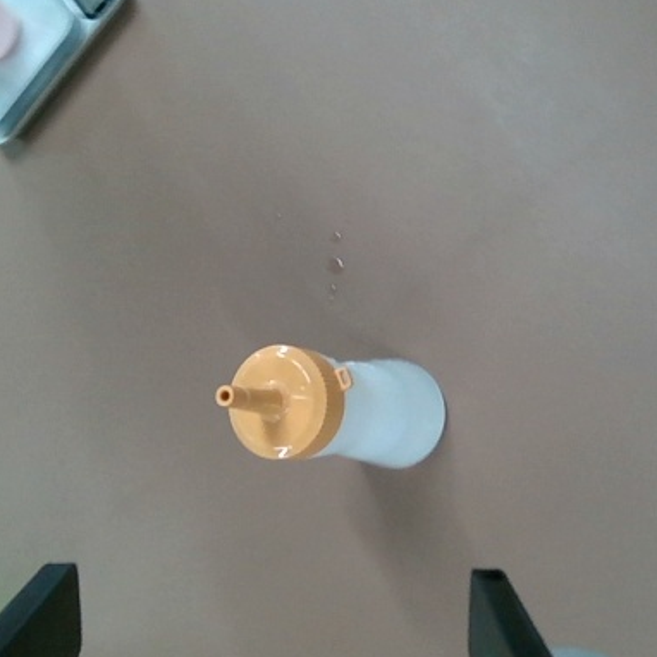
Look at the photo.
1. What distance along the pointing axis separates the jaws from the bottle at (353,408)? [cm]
The bottle at (353,408) is 15.5 cm ahead.
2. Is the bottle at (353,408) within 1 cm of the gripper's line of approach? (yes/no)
no
